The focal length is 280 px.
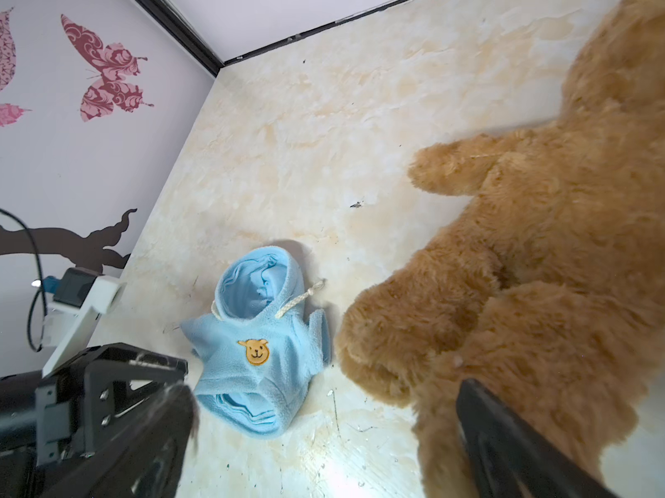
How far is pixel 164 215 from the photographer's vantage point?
578 millimetres

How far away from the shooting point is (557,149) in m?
0.16

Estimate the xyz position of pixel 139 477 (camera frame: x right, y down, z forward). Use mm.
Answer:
(-48, 53, 71)

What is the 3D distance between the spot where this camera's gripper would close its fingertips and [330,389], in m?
0.18

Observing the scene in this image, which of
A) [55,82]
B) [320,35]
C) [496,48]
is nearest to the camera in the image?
[496,48]

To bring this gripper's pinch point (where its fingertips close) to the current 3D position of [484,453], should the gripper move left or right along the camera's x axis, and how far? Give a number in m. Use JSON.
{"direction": "right", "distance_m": 0.048}

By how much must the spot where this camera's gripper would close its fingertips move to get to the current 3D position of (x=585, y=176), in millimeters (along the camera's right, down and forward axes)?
(133, -81, 50)

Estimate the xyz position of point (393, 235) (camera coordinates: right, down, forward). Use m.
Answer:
(0.060, -0.014, 0.280)

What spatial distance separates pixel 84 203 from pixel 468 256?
74.9 cm

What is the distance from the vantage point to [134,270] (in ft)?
1.87

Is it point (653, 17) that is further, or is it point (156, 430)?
point (653, 17)

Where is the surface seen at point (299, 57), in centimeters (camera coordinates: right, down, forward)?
(-6.0, -32.4, 48.8)

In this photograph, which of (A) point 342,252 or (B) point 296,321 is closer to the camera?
(B) point 296,321

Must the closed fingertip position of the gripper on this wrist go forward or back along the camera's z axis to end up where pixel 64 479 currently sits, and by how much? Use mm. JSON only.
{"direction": "back", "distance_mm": 37}

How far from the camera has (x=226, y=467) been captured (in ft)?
0.99

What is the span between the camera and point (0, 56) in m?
0.45

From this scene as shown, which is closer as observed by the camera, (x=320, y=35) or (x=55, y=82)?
(x=320, y=35)

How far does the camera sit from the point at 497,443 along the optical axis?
0.257 feet

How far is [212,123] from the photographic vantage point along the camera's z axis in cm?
59.4

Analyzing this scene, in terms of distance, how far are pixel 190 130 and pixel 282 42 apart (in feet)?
0.94

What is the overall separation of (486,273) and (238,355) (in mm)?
253

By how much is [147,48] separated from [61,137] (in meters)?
0.26

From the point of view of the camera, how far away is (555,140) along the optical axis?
0.525 feet

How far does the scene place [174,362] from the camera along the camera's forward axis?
31.7 cm

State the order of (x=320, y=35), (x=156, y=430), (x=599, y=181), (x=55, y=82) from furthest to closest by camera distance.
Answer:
(x=55, y=82), (x=320, y=35), (x=599, y=181), (x=156, y=430)

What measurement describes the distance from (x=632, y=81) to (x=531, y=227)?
3.42 inches

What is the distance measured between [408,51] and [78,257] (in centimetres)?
74.1
